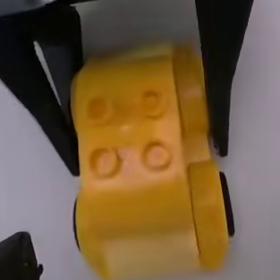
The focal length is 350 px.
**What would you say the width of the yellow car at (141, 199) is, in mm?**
Just about 49 millimetres.

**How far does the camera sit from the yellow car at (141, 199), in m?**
Estimated at 0.110 metres.

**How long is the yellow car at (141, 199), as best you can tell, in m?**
Around 0.082 metres long.

